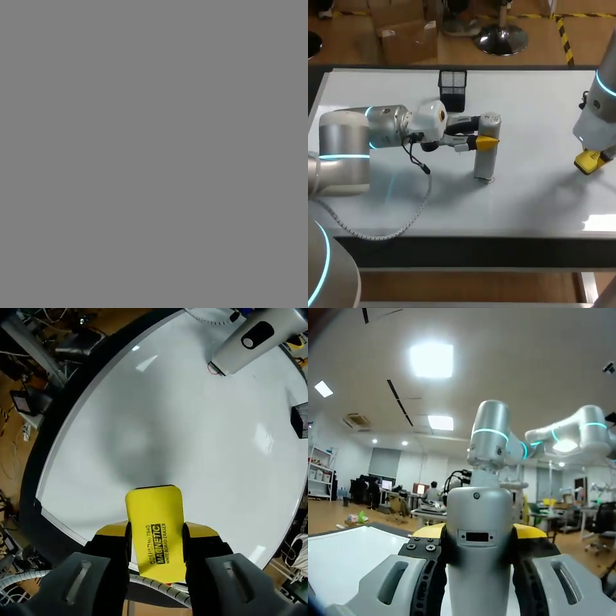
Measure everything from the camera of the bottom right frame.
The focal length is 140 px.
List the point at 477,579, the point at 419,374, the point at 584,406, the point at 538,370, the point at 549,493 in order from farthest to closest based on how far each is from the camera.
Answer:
the point at 549,493 → the point at 419,374 → the point at 538,370 → the point at 584,406 → the point at 477,579

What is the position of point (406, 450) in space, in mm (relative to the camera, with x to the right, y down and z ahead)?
(-2199, -448, 5045)

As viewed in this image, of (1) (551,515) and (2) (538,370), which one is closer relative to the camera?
(2) (538,370)

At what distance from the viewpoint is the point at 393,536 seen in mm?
416

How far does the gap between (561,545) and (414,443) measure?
5032mm

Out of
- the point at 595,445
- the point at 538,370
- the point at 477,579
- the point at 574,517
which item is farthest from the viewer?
the point at 574,517

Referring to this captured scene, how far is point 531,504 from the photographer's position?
2.08 m

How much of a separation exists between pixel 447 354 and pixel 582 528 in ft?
13.29

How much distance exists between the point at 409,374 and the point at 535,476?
4.60 meters

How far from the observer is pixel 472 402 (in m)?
2.39

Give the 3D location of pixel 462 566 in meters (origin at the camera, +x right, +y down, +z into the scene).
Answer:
(-0.003, 0.068, 0.071)

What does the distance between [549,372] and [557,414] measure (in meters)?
1.12

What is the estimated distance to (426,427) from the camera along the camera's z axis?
357.2cm

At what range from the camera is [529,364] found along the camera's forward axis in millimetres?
1311

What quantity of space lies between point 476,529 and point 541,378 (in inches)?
86.21

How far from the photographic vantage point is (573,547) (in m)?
1.52

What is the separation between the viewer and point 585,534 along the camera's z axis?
185.2 centimetres

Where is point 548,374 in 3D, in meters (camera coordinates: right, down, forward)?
(1.162, -1.276, 1.349)

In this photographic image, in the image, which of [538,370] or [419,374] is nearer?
[538,370]

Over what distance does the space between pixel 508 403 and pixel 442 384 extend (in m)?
1.24

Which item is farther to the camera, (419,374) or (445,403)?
(445,403)

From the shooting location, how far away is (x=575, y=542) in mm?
1697

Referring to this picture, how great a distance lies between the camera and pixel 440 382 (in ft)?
6.40
